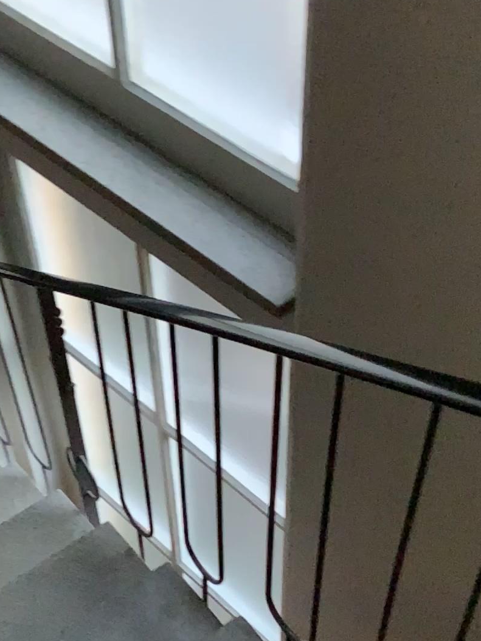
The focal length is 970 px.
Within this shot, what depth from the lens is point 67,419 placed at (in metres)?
2.90

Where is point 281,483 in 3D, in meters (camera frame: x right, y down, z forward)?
(0.11, 0.43, 2.53)

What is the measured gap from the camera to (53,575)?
2652mm

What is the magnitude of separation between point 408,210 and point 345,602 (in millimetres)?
1191

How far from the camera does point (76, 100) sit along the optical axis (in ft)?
8.80

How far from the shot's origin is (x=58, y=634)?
234 centimetres

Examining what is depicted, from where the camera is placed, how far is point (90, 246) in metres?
3.46

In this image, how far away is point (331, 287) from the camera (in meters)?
1.80

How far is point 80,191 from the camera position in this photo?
8.45 ft

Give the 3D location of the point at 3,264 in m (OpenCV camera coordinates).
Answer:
(-0.70, -0.16, 2.93)

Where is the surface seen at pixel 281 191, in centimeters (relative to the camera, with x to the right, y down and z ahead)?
(9, -28, 217)

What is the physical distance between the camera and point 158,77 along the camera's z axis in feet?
7.80

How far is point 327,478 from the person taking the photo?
182 centimetres

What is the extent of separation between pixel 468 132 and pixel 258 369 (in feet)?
3.30
